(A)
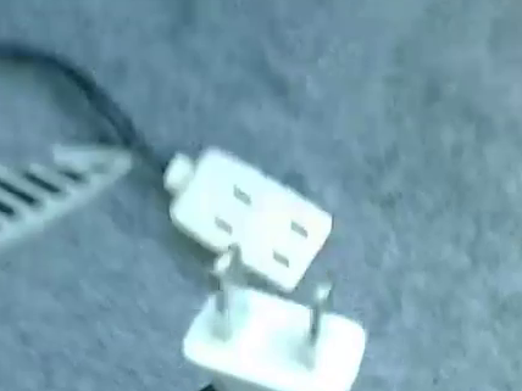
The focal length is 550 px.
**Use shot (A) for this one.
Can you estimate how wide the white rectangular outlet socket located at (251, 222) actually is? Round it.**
3 cm

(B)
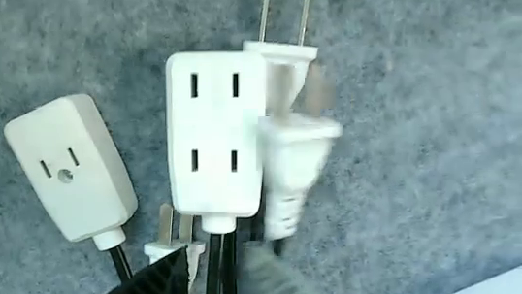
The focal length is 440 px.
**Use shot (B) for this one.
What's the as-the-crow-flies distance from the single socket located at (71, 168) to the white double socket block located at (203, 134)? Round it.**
5 cm

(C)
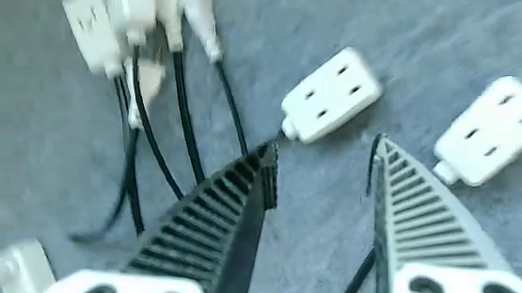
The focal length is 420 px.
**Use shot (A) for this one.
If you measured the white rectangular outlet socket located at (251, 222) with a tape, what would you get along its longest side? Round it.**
6 cm

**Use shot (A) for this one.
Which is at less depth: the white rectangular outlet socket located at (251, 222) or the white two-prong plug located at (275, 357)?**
the white two-prong plug

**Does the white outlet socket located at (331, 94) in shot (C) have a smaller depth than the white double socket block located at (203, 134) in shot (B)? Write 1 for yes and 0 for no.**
0

